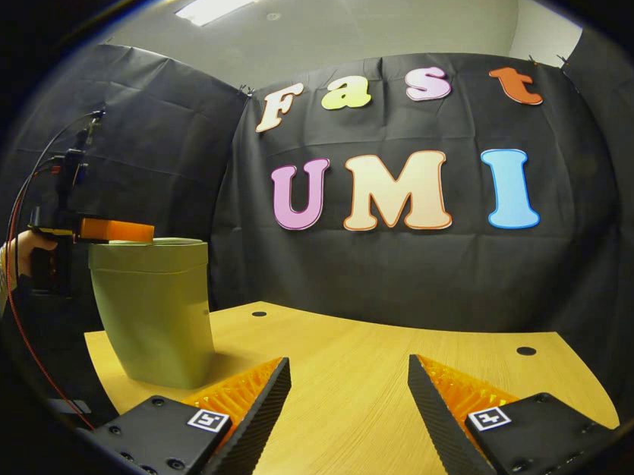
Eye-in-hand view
Question: I'm checking: pixel (345, 209) further than 70 in from the camera?
Answer: no

Question: I'm checking: pixel (417, 287) further than 44 in from the camera?
Answer: no

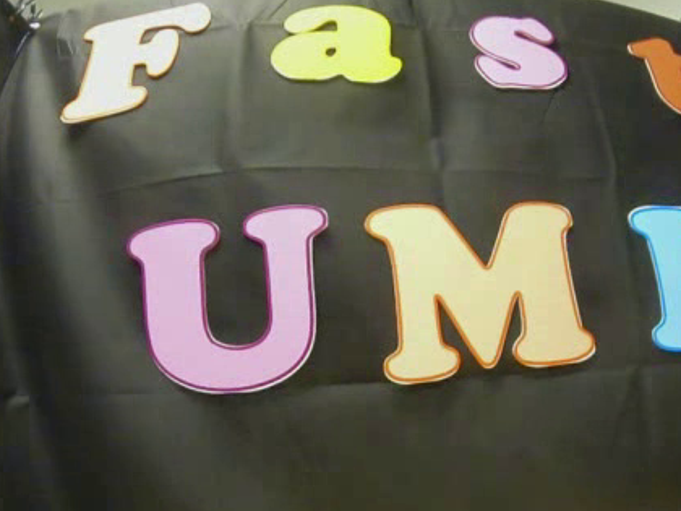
Question: I'm checking: pixel (85, 107) further than 42 in from the camera?
Answer: no

Question: I'm checking: pixel (117, 266) further than 20 in from the camera?
Answer: yes

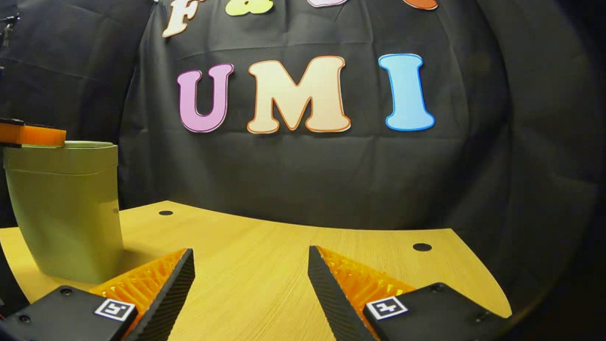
Question: I'm checking: pixel (168, 126) further than 50 in from the camera?
Answer: no

Question: I'm checking: pixel (391, 83) further than 20 in from the camera?
Answer: yes

